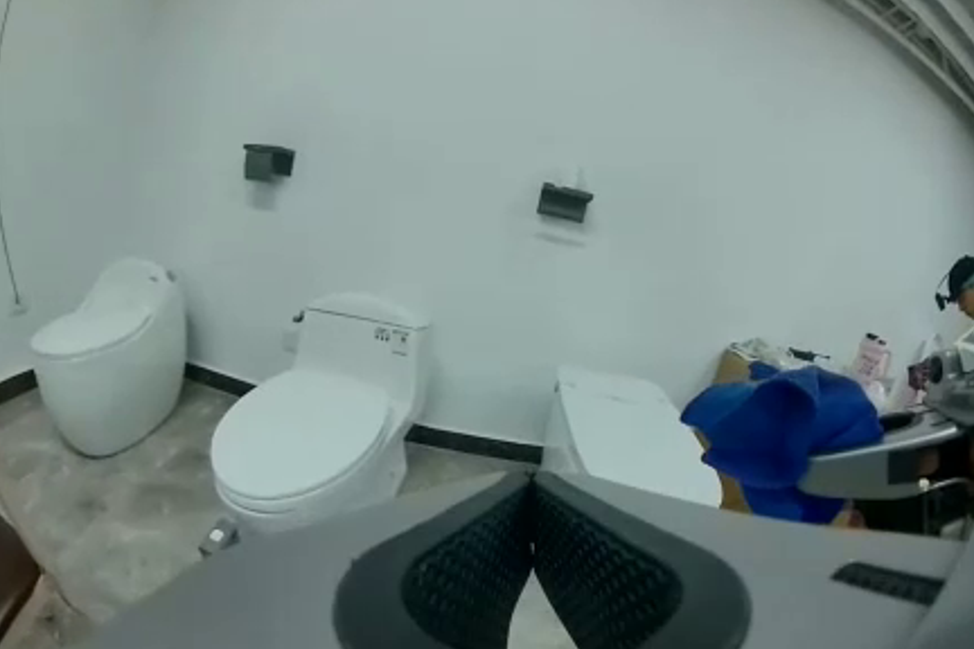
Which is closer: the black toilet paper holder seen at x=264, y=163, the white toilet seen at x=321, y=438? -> The white toilet
